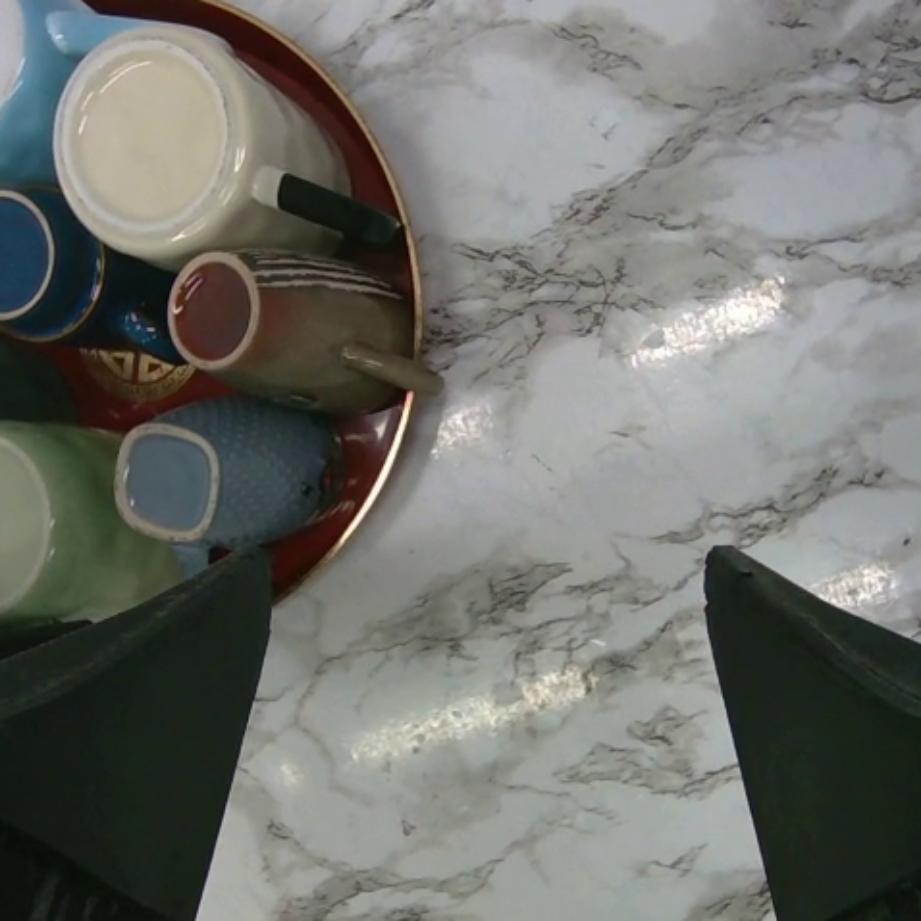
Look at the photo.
Q: Which lies nearer to the arm's fingertips, the dark blue mug near (24, 264) or the cream mug near (187, 158)?
A: The cream mug
